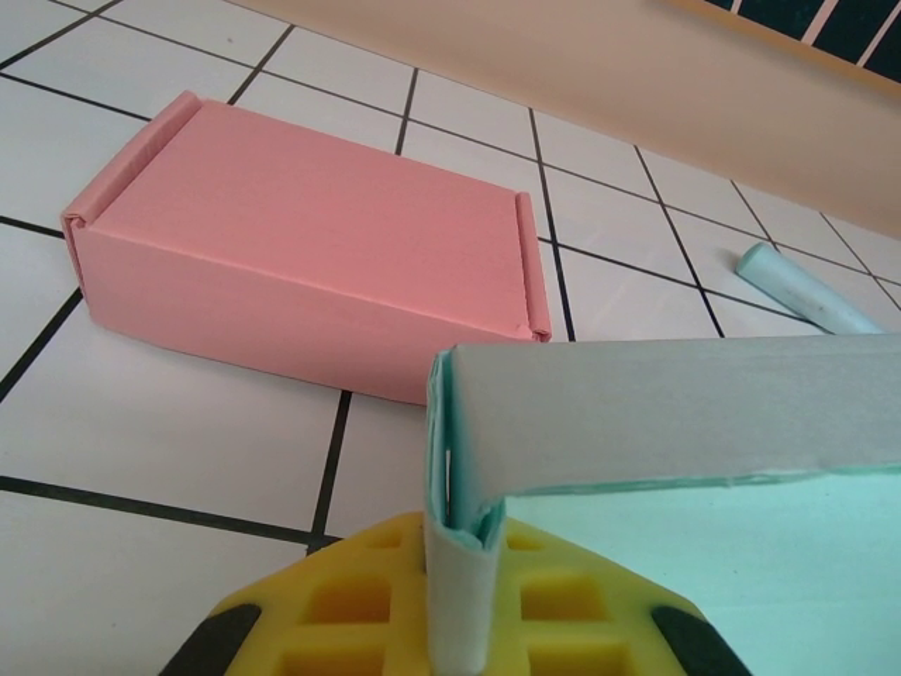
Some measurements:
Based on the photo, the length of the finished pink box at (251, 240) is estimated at 0.154 m.
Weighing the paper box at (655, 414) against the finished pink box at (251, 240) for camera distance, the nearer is the paper box.
